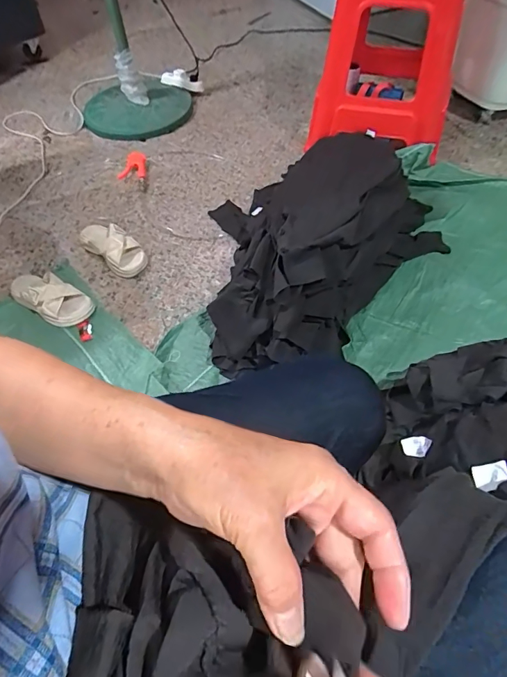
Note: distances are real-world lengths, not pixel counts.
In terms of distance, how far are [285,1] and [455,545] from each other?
260.8 centimetres

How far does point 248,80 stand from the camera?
5.424 ft

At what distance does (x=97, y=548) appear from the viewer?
271 millimetres

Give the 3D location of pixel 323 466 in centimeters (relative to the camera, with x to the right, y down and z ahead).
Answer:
(3.6, 6.5, 21.8)

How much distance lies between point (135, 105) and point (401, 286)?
3.803 ft

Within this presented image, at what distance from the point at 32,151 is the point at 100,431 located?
60.71 inches

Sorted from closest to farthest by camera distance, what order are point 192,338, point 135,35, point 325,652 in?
1. point 325,652
2. point 192,338
3. point 135,35

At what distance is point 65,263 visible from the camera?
116.6 cm

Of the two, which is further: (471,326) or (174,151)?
(174,151)

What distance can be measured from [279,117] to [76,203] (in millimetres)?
790

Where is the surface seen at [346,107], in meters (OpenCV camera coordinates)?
(0.284, -0.709, 1.304)

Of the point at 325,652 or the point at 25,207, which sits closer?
the point at 325,652

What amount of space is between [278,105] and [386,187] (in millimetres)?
813

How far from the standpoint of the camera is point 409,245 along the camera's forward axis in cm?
110.6

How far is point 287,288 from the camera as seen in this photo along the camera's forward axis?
0.80 meters

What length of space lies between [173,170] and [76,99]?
0.64m

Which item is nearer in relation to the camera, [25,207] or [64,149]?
[25,207]

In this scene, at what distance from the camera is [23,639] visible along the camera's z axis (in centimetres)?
20.6

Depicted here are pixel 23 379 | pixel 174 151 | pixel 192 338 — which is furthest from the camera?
pixel 174 151

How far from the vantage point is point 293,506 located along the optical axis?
21.2cm

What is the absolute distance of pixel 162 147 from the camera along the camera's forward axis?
147.4cm

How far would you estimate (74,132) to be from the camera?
151.8 centimetres

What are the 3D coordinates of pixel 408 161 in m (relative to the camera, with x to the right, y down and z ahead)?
(0.490, -0.557, 1.340)
